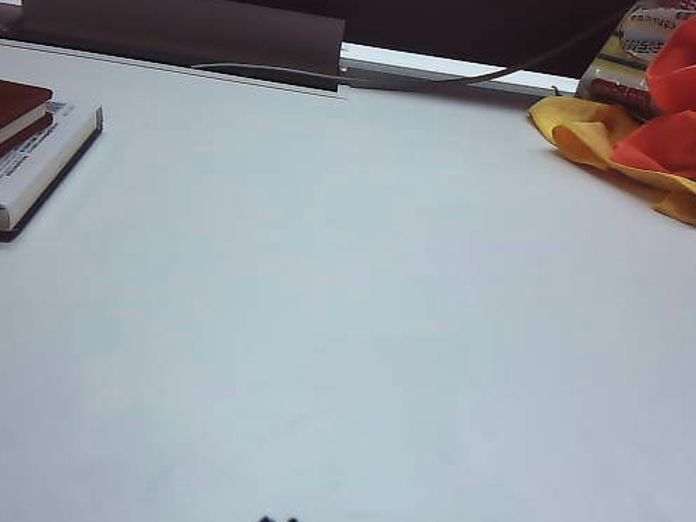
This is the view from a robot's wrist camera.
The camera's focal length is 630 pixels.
Can you tell how far the spot at x=198, y=235 is from the camera? Measure in millimetres.
Answer: 405
Okay, how far behind the spot at x=221, y=325 does the spot at x=476, y=94 sit? Measure in millimetres.
Answer: 438
Give me the depth of the spot at x=173, y=391. Measure in millimetres.
Answer: 289
which one is more distant the spot at x=410, y=205 or the spot at x=197, y=4
Answer: spot at x=197, y=4
